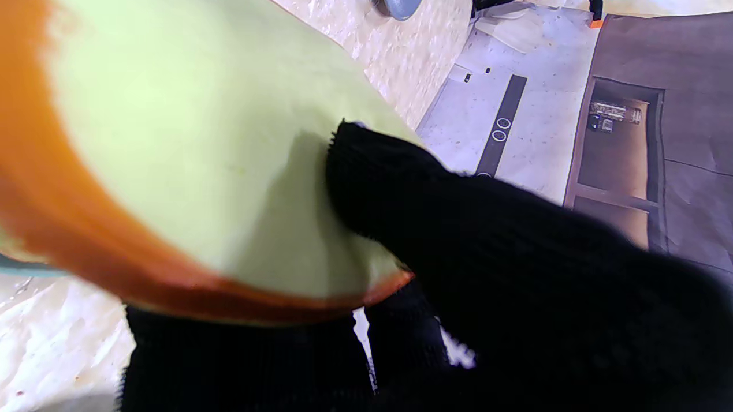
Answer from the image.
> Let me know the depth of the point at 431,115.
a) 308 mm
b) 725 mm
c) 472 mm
b
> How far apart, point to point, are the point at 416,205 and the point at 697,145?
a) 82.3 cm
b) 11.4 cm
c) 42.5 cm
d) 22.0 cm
a
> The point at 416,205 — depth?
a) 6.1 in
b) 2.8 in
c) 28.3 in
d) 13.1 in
b
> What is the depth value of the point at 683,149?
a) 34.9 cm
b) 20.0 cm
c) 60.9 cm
c
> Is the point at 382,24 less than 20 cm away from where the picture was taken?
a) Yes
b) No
b
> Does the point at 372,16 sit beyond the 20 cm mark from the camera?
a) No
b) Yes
b
